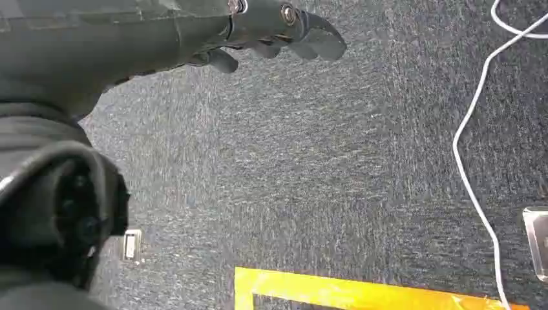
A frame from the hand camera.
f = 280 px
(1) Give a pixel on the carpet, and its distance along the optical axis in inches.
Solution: (311, 162), 31.1 in
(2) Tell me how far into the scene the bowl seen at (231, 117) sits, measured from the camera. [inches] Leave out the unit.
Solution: not visible
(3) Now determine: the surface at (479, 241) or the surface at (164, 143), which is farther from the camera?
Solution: surface at (164, 143)
